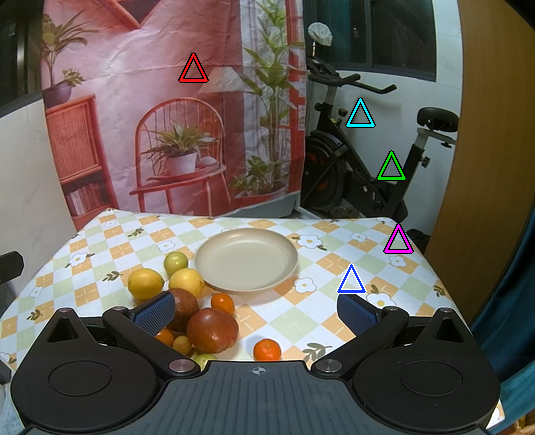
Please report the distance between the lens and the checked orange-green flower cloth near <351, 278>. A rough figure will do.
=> 44cm
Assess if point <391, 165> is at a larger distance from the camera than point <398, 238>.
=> yes
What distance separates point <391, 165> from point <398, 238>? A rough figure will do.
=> 98cm
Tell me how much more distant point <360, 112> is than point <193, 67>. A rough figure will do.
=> 51cm
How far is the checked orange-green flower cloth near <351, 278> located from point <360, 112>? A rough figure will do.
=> 135cm
